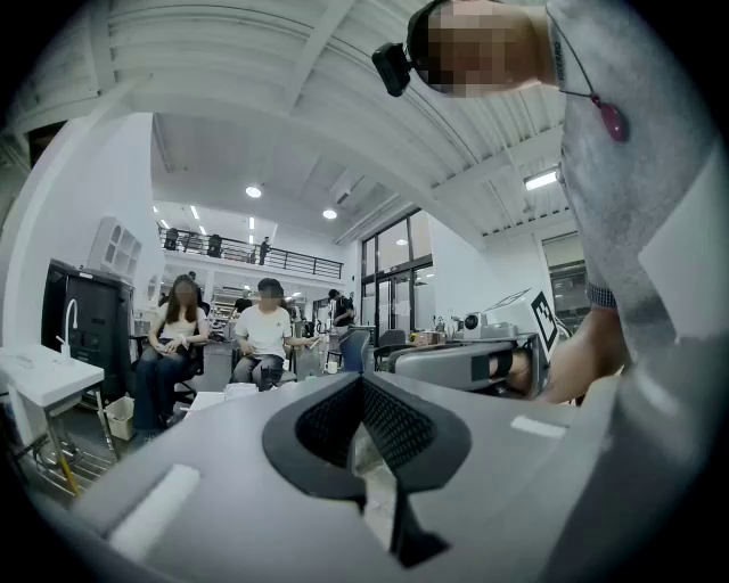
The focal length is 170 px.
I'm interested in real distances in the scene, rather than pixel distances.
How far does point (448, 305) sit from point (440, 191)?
254.5cm

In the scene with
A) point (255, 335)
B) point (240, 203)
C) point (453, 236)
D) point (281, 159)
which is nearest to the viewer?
point (255, 335)

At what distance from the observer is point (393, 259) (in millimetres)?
5717

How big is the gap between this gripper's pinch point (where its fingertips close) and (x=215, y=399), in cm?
98.3

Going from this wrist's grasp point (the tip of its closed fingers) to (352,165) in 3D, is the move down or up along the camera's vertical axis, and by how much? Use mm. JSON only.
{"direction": "up", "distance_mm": 1240}

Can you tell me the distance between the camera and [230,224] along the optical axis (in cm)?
618.6

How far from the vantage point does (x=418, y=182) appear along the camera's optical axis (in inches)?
69.69

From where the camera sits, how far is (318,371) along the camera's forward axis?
2884 millimetres

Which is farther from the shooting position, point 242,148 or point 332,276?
point 332,276

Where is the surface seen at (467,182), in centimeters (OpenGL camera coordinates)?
(124.4, 122.0, -161.3)

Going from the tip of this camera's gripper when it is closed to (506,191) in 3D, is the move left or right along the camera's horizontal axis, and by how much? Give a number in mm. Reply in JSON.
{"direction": "right", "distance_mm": 2003}

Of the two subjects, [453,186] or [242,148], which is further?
[242,148]

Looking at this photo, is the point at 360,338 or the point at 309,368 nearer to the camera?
the point at 360,338

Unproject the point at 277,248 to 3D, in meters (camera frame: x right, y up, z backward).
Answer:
(-3.220, 1.535, -6.245)

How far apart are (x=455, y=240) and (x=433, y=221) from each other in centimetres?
88.6

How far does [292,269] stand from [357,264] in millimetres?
2606

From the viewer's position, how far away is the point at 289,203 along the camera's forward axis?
20.830ft

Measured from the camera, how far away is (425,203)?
6.417ft

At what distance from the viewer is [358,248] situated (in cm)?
704.6

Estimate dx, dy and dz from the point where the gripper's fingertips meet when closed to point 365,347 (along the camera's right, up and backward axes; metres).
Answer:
(0.037, -0.473, -1.349)

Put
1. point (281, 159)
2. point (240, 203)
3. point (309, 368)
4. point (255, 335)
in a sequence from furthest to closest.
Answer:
point (240, 203), point (281, 159), point (309, 368), point (255, 335)

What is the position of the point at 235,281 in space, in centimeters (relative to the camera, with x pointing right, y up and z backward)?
(-489.6, 24.4, -589.4)

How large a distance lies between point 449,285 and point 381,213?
3580 millimetres

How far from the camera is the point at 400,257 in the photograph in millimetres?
5461

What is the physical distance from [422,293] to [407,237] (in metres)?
1.931

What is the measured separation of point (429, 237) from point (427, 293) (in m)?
1.492

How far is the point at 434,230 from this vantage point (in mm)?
4112
